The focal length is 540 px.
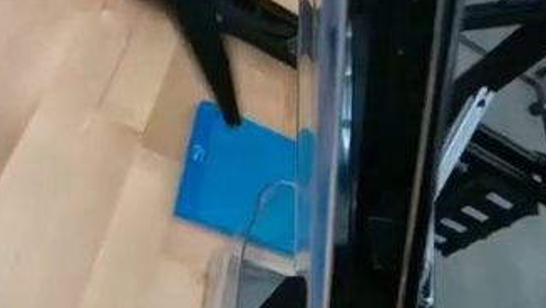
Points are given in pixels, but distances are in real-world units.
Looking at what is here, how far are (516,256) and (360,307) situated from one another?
7.332 ft

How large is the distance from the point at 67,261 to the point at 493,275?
183.0 centimetres

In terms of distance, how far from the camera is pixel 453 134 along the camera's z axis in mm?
682

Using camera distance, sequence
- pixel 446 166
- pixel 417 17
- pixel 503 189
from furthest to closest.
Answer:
pixel 503 189 → pixel 446 166 → pixel 417 17

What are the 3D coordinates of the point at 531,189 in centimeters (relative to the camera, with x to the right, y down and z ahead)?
(38.0, 5.4, 81.0)

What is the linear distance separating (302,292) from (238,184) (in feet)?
1.478

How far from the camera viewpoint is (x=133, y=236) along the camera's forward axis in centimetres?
45.8

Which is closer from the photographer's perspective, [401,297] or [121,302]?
[401,297]

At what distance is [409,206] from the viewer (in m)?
0.061

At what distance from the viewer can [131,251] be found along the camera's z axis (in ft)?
1.478

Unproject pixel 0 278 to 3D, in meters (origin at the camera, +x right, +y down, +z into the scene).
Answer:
(-0.202, 0.092, 0.385)

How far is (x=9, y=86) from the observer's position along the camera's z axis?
475mm

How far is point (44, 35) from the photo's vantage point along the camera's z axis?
526 millimetres

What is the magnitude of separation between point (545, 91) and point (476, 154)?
2677 mm

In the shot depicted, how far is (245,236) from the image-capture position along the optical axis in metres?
0.513

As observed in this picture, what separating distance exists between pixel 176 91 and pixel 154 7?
4.65 inches

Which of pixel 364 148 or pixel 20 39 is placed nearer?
pixel 364 148

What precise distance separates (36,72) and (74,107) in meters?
0.048

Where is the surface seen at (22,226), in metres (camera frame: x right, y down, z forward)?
(-0.197, 0.057, 0.413)

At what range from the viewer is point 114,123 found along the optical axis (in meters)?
0.513

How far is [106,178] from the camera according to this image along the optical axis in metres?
0.476

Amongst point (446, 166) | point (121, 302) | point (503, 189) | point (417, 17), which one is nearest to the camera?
point (417, 17)

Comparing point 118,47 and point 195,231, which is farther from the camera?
point 118,47
